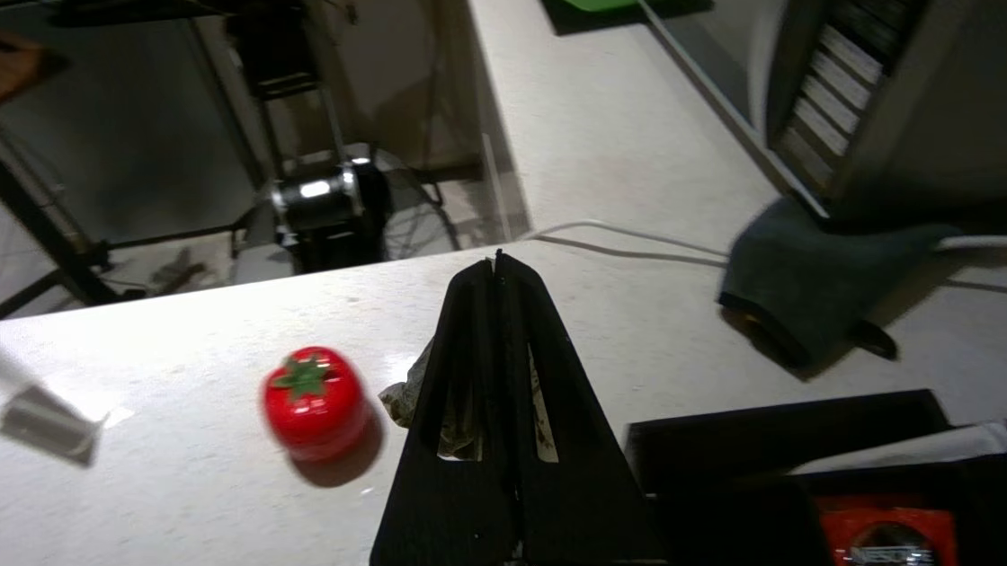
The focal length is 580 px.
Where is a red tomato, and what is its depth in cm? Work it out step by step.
Location: (312, 403)
Edges: (286, 357), (346, 452)
Size in pixels = sqrt((346 - 286)^2 + (452 - 357)^2) = 112 px
Physical size: about 7.9 cm
Distance = focal length * physical size / size in pixels = 580 * 7.9 / 112 = 40.9 cm
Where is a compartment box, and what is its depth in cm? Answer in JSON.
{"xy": [779, 443], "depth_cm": 30.7}
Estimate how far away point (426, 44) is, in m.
1.500
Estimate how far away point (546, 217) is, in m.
0.575
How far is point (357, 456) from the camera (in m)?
0.428
